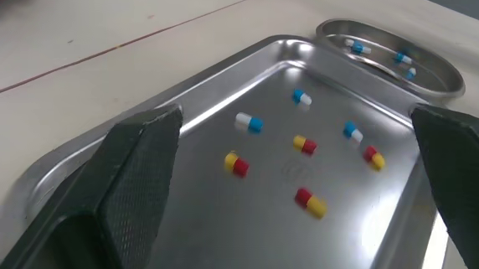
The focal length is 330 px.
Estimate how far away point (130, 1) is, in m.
0.39
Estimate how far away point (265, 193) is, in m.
0.22
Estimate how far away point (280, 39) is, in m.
0.35
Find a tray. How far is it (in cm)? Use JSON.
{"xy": [233, 230], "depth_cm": 19.5}
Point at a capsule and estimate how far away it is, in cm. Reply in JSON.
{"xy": [254, 124], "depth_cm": 26.6}
